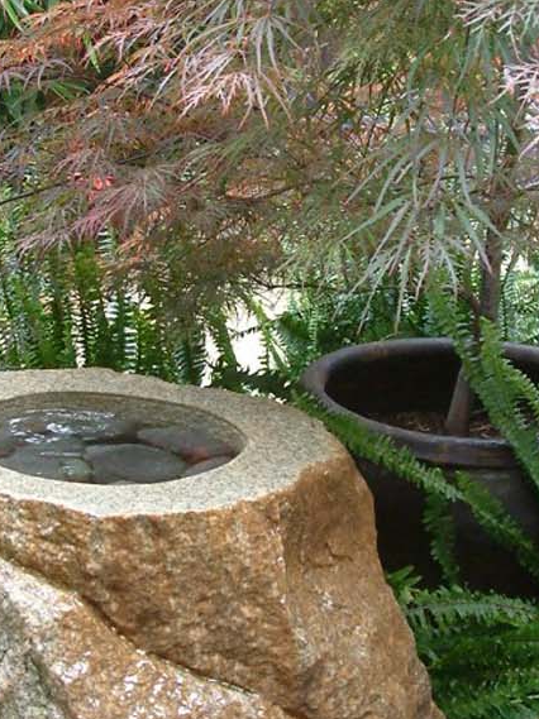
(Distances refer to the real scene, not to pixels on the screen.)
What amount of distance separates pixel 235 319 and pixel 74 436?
0.87 m

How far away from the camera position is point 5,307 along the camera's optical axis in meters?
2.69

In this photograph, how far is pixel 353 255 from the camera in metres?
2.20

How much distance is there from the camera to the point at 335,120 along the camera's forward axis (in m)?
2.25

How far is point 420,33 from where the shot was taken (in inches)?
79.7

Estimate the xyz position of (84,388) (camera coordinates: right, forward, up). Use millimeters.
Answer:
(-262, 2061, -40)

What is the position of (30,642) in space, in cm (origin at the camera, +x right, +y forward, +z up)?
(-25, 156, -30)

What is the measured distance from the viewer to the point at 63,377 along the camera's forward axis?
82.9 inches

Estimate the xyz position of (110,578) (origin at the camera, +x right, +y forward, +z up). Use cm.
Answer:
(-17, 159, -24)

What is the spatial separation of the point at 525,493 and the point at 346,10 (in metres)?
0.86

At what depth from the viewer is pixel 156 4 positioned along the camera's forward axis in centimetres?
219

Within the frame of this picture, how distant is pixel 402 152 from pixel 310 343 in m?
1.03

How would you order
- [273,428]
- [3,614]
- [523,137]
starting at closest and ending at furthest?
[3,614]
[273,428]
[523,137]

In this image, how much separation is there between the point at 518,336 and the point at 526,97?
5.50ft

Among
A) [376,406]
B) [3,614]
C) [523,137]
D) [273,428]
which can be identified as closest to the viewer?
[3,614]

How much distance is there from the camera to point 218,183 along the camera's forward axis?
2.36 metres

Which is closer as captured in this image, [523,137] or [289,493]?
[289,493]

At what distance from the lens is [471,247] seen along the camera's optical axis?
2.05m

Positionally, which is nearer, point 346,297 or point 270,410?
point 270,410

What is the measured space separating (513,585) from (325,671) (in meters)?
0.86

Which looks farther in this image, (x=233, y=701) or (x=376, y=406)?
(x=376, y=406)

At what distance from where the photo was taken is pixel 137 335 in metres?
2.58

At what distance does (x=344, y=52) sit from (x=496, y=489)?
79 cm
